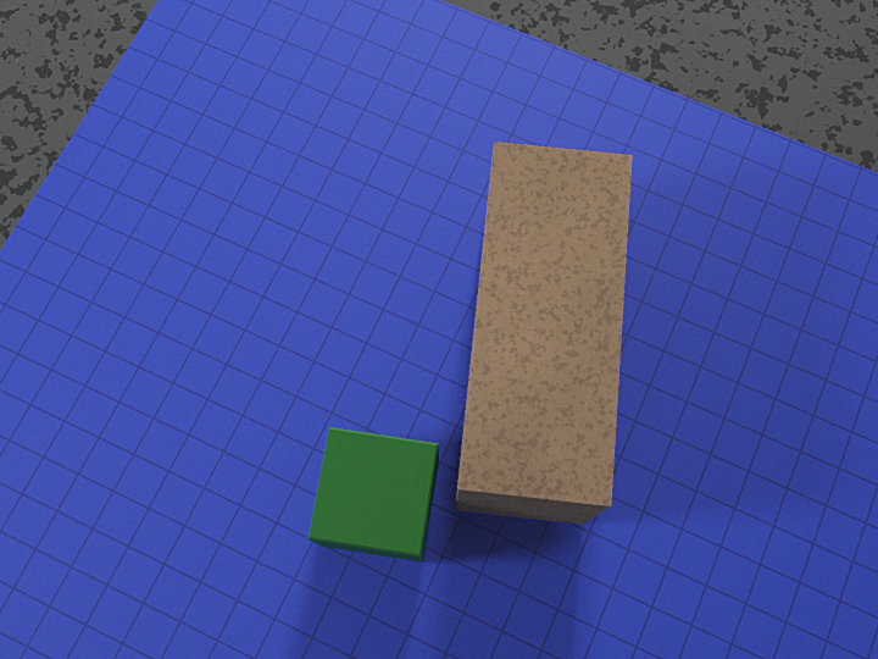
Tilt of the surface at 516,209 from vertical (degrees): 90 deg
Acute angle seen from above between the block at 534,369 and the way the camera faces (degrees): 7 deg
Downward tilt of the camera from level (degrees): 73 deg
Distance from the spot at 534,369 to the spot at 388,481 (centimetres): 6.0 cm
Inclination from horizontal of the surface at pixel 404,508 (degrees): 0 deg
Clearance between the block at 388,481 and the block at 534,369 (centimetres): 0.8 cm
